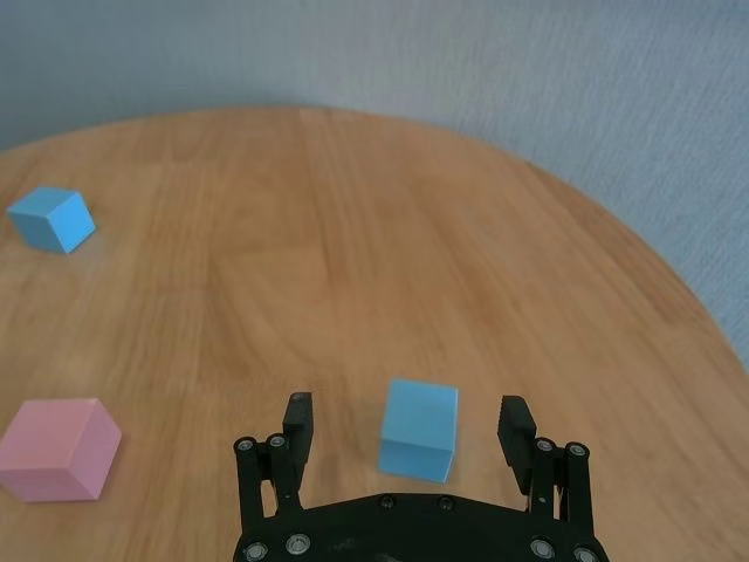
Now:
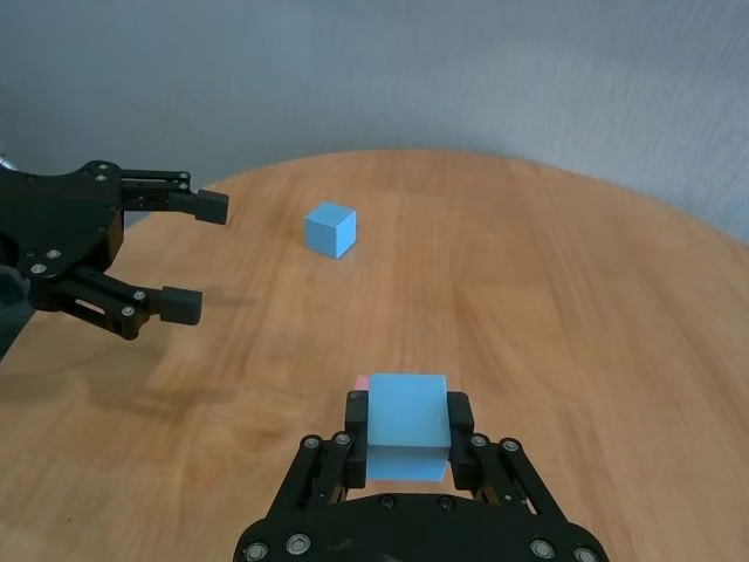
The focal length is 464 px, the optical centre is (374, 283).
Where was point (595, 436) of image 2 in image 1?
[347, 402]
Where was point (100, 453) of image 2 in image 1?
out of view
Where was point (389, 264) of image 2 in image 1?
[134, 248]
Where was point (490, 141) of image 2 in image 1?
[278, 91]
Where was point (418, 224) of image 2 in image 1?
[180, 195]
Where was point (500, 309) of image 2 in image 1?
[260, 277]
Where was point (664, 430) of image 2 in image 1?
[423, 377]
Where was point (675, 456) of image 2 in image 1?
hidden
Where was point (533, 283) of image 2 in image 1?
[303, 241]
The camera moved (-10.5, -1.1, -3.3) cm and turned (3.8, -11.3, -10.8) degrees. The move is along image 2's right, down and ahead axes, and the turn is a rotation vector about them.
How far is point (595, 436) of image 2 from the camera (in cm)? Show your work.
In image 1: (347, 402)
Lens distortion: small
Corrected for the turn = (347, 402) rotated by (-3.8, 11.3, 10.8) degrees = (413, 437)
Shift in x = 413 - 595 = -182 px
Pixels from centre = 413 - 374 = 39 px
Depth = (focal length * move right - pixels from centre * move ahead) / shift = (464 * (-10.5) - 39 * (-3.3)) / (-182) = (-4872 - (-128.7)) / (-182) = -4743.3 / (-182) = 26.1 cm
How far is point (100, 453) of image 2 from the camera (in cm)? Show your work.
In image 1: out of view, so can't triangulate
Estimated depth: about 23.5 cm
